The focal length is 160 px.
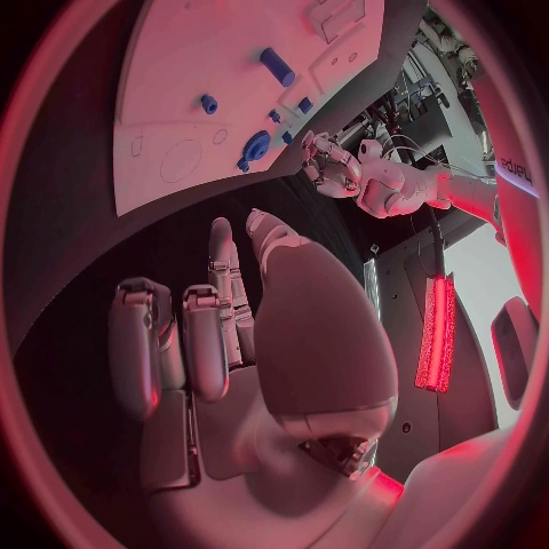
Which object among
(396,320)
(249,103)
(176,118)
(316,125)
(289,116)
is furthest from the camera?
(396,320)

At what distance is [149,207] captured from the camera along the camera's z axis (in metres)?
0.188

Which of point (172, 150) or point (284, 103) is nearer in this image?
point (172, 150)

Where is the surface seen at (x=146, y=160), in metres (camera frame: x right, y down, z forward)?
(-0.138, -0.103, 0.122)

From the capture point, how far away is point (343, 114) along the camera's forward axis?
1.296 ft

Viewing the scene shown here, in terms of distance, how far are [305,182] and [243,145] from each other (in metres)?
1.684

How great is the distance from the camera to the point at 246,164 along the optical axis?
28.2cm

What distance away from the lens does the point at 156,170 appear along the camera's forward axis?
0.477 feet

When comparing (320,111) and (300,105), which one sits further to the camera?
(320,111)

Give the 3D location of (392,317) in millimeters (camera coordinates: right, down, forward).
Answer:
(1575, 438, 1590)

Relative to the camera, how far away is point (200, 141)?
0.164 metres

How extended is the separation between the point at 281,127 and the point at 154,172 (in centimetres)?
25.8

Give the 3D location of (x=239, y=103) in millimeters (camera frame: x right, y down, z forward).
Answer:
(-39, -175, 149)

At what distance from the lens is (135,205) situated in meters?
0.158

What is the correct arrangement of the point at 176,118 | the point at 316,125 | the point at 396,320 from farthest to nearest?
the point at 396,320 → the point at 316,125 → the point at 176,118

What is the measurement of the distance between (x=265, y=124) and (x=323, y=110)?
0.203m

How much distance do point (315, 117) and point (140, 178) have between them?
40.5 cm

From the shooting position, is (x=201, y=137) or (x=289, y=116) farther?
(x=289, y=116)

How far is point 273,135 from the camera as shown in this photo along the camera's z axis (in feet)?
0.923

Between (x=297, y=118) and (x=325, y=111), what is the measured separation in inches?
4.92

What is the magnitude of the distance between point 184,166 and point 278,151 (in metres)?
0.277

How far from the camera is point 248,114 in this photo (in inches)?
7.11

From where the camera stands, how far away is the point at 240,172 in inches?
12.72
